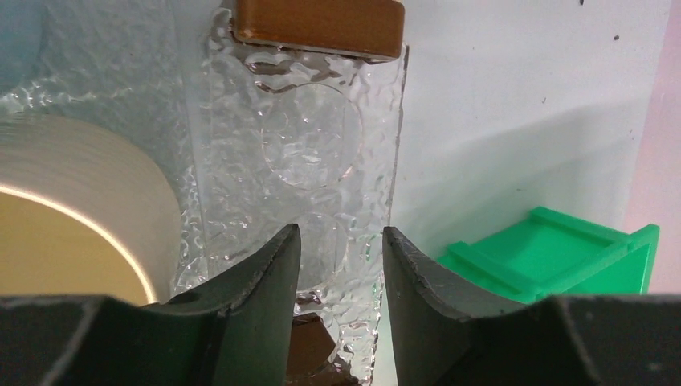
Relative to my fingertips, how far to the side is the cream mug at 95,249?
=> Left: 11.6 centimeters
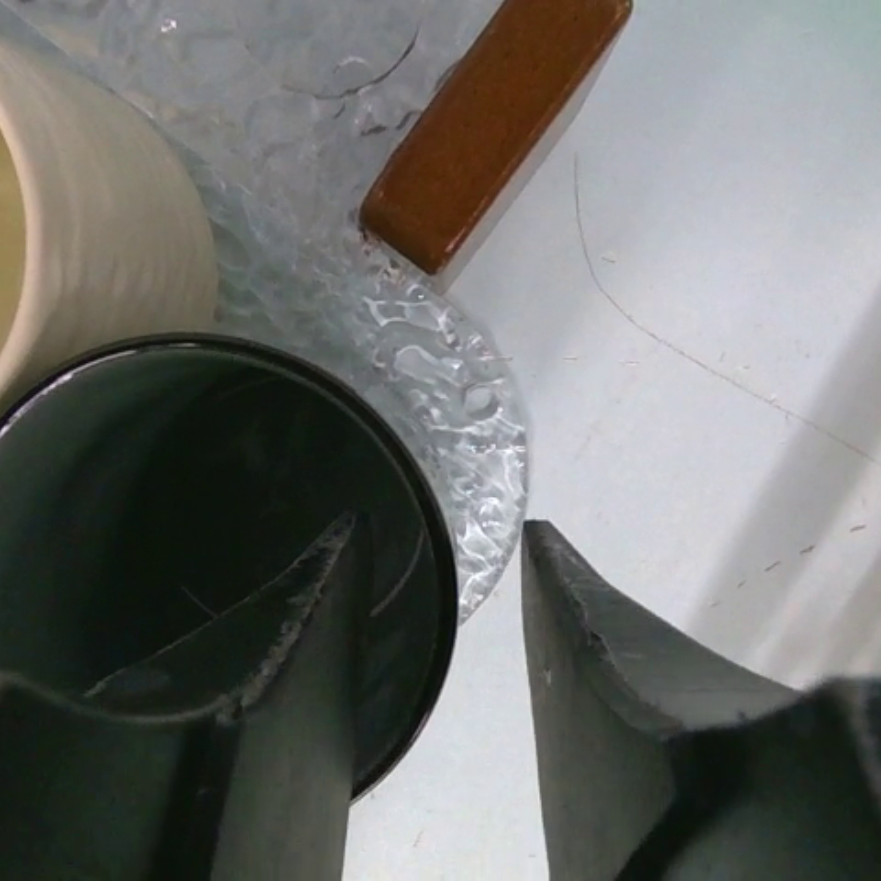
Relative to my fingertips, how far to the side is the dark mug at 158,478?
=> Left: 7.3 centimeters
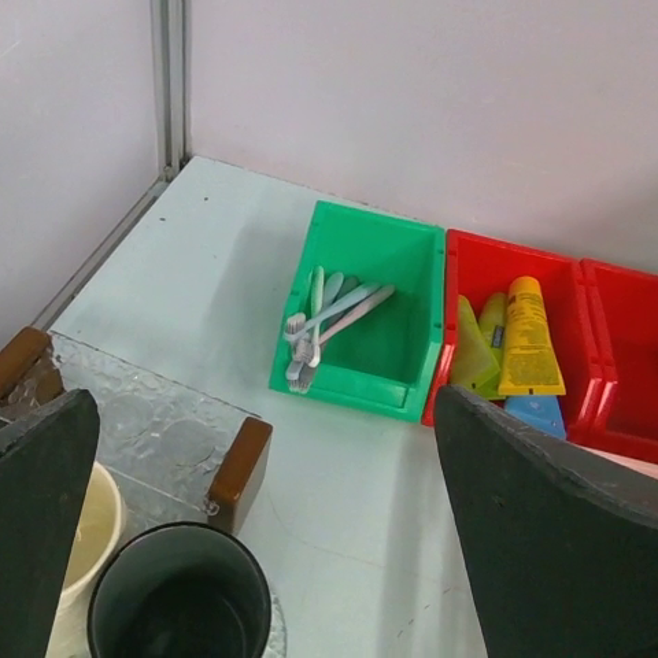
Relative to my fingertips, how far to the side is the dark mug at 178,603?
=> Left: 5.6 centimeters
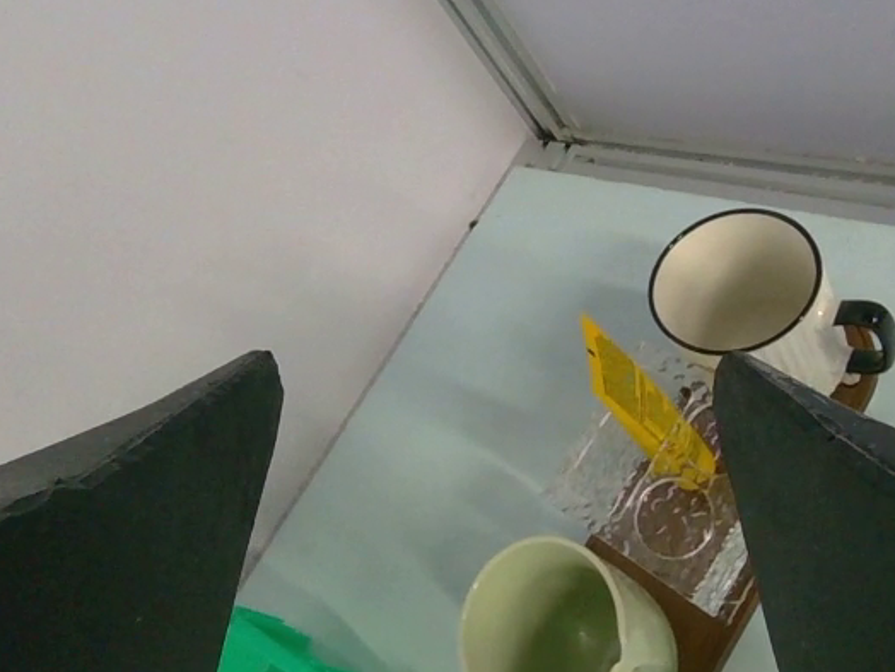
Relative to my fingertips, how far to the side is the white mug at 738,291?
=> Right: 14.3 centimeters
